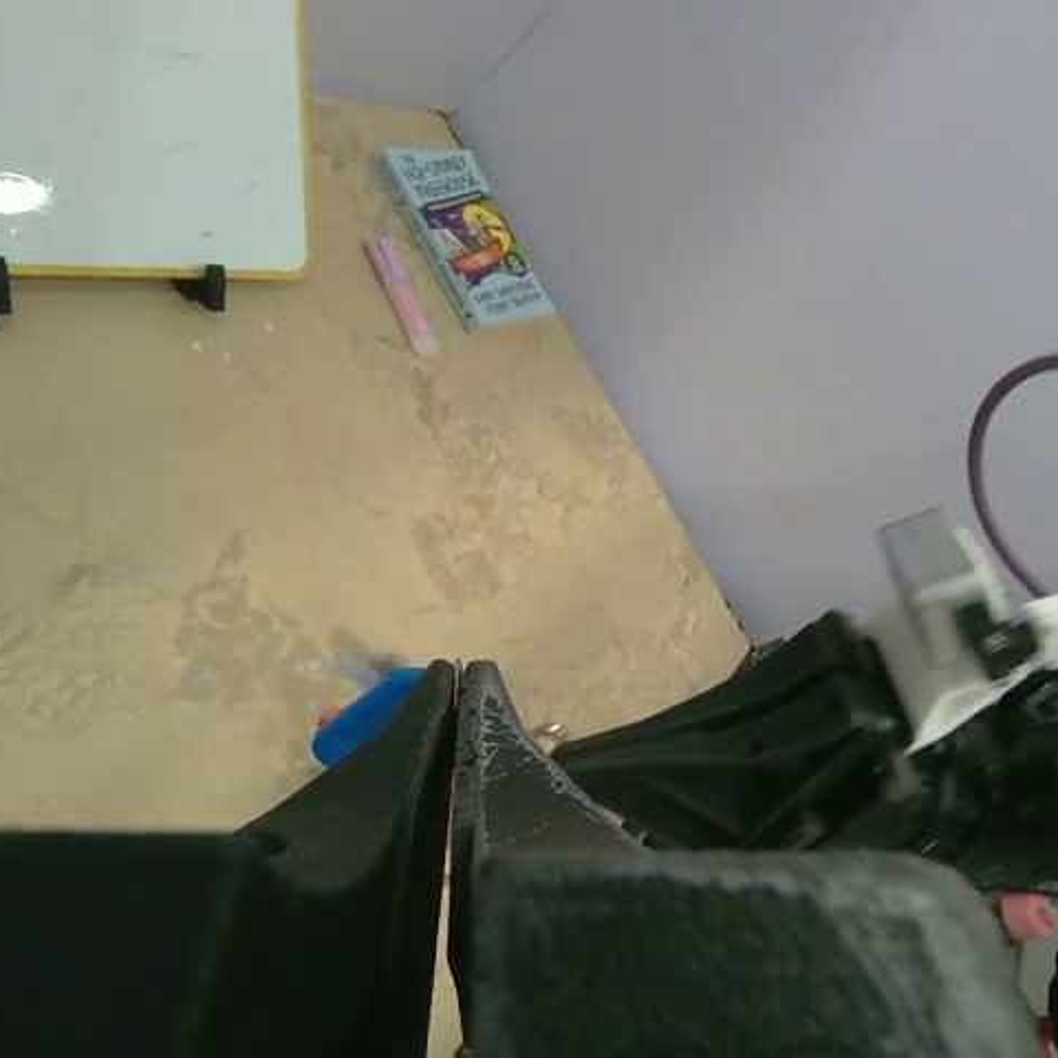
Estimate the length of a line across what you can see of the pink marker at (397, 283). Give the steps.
Real span ≈ 11.9 cm
Endpoints: (375, 237), (431, 356)
Span in the image = √((431 - 375)² + (356 - 237)²) = 132 px
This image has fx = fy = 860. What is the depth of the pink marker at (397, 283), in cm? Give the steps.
Depth = focal length · real span / span in the image = 860 · 11.9 / 132 = 77.5 cm
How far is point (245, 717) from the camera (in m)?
0.501
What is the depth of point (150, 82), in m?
0.527
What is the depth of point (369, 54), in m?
0.810
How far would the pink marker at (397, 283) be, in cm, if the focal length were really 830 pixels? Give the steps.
Depth = focal length · real span / span in the image = 830 · 11.9 / 132 = 74.8 cm
